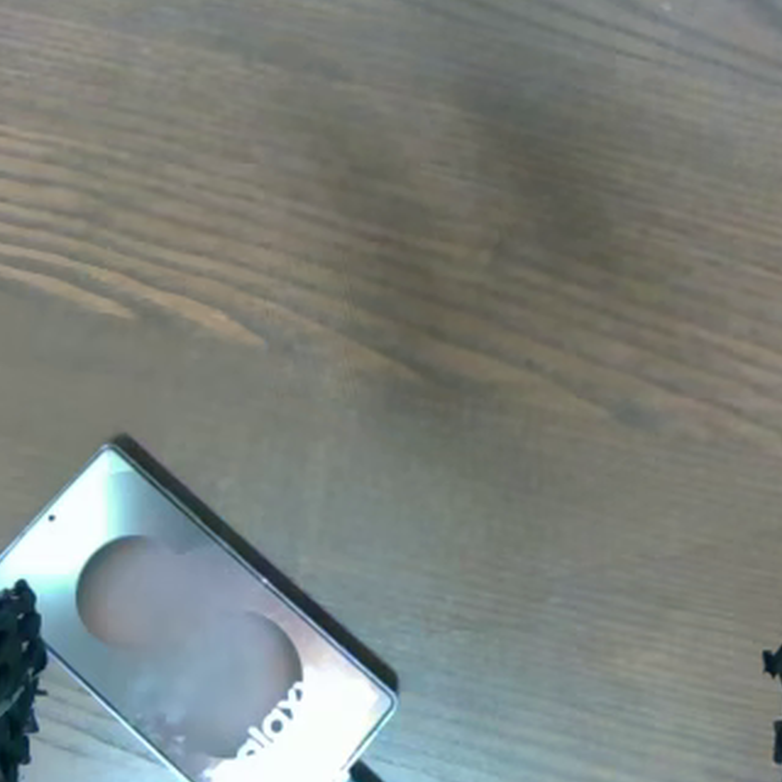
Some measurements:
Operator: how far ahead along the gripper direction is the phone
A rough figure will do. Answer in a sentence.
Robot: In the pointing direction, the distance still to close between the jaws and the phone is 16 cm.
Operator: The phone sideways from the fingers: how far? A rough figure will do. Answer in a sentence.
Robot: Measured left/right from the fingertips, the phone sits 7 cm left.
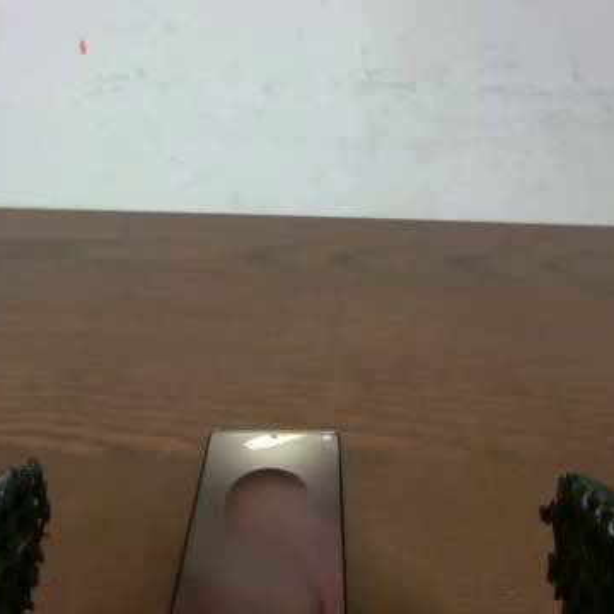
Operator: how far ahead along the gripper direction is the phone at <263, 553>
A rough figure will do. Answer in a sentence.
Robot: In the pointing direction, the distance still to close between the jaws and the phone at <263, 553> is 12 cm.
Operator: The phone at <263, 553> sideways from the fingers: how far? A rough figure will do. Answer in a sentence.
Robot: Measured left/right from the fingertips, the phone at <263, 553> sits 2 cm left.
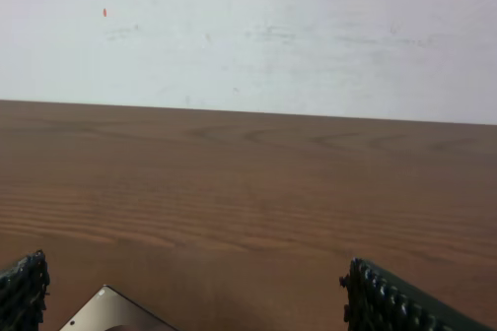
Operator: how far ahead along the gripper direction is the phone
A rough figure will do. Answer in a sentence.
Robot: In the pointing direction, the distance still to close between the jaws and the phone is 9 cm.
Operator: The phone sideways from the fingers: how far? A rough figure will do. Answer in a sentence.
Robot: Measured left/right from the fingertips, the phone sits 7 cm left.
